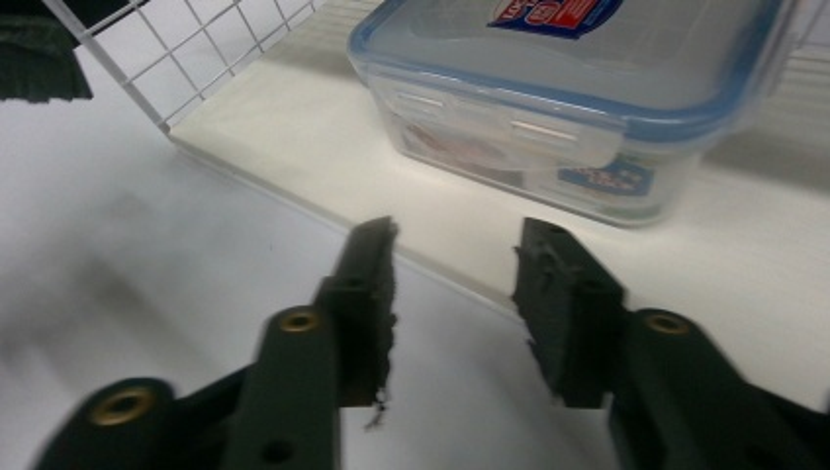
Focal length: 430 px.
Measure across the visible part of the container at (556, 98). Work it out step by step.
Physical size ~ 11.0 cm
Edges: (382, 113), (746, 113)
Size in pixels = 746 - 382 = 364 px
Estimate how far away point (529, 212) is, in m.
0.153
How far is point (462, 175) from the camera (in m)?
0.168
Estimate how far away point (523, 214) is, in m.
0.153
